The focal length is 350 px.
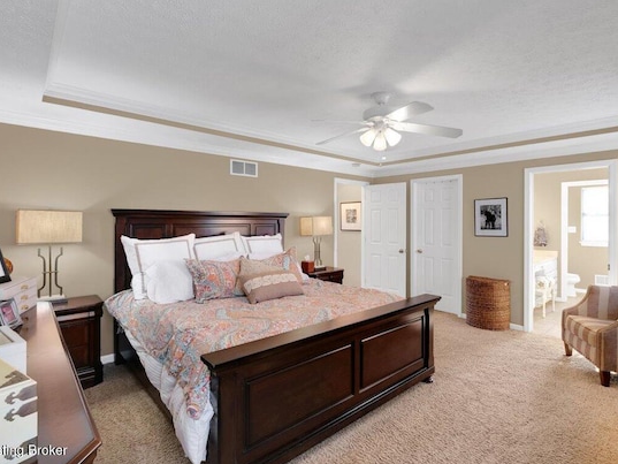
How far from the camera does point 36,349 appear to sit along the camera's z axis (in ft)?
4.90

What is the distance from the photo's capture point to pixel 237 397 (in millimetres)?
1849

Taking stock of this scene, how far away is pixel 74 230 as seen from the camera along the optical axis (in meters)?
3.01

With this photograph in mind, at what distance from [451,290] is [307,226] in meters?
2.50

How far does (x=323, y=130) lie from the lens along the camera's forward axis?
13.5 ft

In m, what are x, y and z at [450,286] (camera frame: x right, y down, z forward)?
(2.22, 0.84, 5.50)

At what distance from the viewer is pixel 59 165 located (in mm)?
3212

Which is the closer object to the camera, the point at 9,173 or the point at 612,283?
the point at 9,173

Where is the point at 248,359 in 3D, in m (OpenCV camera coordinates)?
(-0.32, 0.67, 1.83)

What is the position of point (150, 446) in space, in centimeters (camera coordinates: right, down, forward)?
(-103, 138, 227)

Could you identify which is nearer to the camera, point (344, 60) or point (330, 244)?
point (344, 60)

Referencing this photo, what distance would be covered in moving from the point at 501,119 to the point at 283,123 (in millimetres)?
2332

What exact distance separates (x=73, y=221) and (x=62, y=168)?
1.99 feet

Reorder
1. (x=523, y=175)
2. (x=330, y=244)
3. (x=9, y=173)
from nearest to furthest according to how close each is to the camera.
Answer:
(x=9, y=173) < (x=523, y=175) < (x=330, y=244)

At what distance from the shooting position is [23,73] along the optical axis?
7.37ft

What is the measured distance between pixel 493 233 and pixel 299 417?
4.03 metres

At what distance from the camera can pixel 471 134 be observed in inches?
170

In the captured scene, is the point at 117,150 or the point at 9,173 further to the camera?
the point at 117,150

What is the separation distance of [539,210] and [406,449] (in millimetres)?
6132

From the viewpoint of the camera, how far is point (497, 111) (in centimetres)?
344

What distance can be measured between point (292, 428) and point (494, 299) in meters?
3.61

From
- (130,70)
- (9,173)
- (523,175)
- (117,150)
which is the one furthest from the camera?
(523,175)

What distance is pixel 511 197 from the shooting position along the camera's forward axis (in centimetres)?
479
